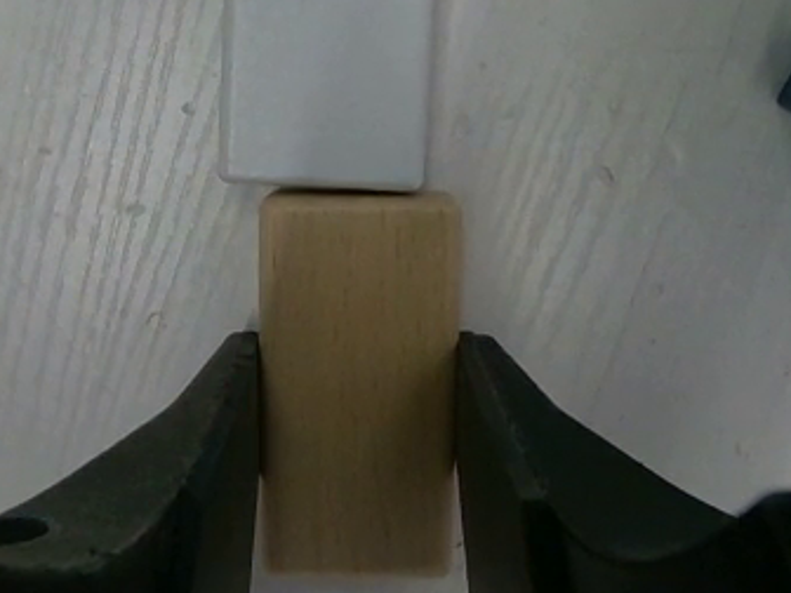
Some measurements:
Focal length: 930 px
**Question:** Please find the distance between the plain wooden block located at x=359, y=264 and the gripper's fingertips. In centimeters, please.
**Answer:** 2.0

